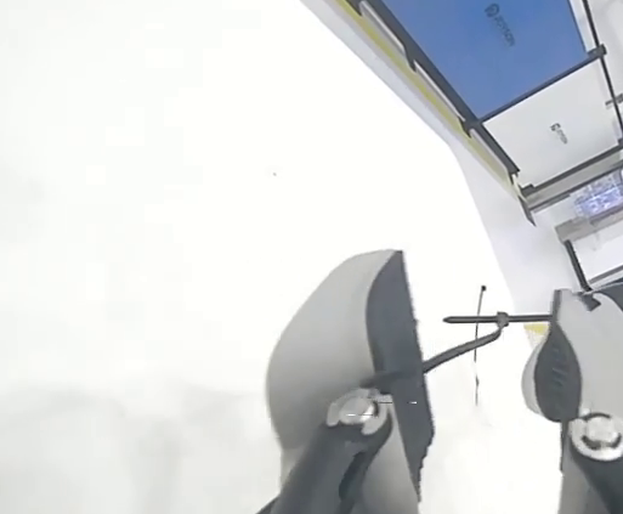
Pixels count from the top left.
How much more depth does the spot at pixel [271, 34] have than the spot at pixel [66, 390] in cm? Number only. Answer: 21.0
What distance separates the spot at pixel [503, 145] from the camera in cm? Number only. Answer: 280.3
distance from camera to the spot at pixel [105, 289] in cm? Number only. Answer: 22.1
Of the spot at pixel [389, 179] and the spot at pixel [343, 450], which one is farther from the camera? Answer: spot at pixel [389, 179]
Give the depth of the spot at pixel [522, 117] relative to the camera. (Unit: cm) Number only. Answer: 261.5
